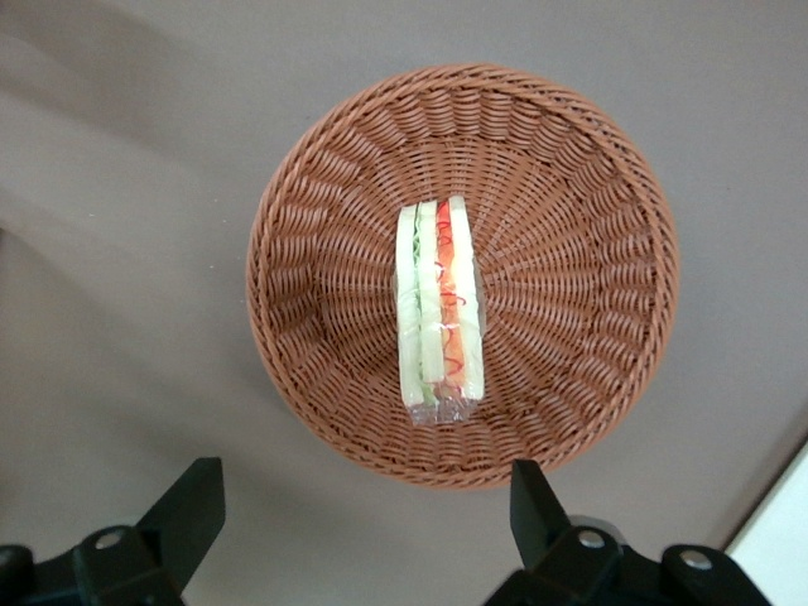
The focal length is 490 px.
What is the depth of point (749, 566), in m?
0.42
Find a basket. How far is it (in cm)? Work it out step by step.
Pixel: (568, 166)
Edges: (246, 276), (677, 276)
Size in the image = 677 - 246 = 431 px
Real size ≈ 29.1 cm
Depth = focal length * real size / size in the image = 490 * 29.1 / 431 = 33.1 cm
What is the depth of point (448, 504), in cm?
42.6
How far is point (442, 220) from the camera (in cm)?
32.4
